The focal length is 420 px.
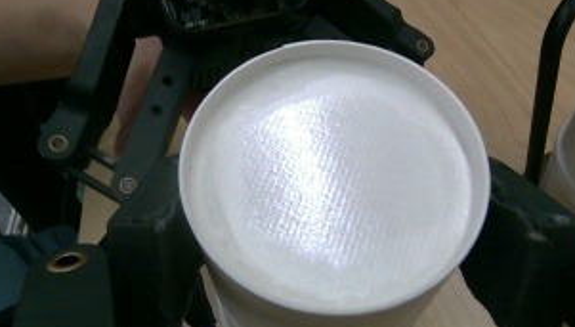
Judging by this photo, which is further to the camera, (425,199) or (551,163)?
(551,163)

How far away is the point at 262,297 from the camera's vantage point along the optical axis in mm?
64

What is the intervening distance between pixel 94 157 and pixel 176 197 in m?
0.06

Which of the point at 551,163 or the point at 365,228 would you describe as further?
the point at 551,163

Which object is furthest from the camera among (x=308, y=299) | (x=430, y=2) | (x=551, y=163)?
(x=430, y=2)

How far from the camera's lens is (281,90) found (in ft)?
0.28

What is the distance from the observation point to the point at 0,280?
27.6 centimetres

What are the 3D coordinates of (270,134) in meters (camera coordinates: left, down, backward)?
(0.003, -0.006, -0.080)

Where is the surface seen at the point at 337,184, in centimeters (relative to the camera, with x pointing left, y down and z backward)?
(-0.9, 0.4, -7.5)

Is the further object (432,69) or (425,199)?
(432,69)

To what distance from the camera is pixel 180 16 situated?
125mm

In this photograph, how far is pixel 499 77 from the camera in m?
0.29

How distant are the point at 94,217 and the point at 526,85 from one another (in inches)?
12.80

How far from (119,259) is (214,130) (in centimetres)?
2.9

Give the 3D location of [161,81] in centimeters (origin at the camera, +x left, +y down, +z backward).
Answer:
(3.9, -2.5, -12.7)

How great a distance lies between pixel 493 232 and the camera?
0.08 metres

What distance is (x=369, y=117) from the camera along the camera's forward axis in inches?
3.19

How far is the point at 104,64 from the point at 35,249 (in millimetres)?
273

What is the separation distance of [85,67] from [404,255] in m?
0.10

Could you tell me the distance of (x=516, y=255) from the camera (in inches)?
2.79

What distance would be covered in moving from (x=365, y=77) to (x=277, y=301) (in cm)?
4.8

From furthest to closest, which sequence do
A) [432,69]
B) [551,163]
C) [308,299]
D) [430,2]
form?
[430,2] → [432,69] → [551,163] → [308,299]

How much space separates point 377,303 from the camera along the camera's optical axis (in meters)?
0.06
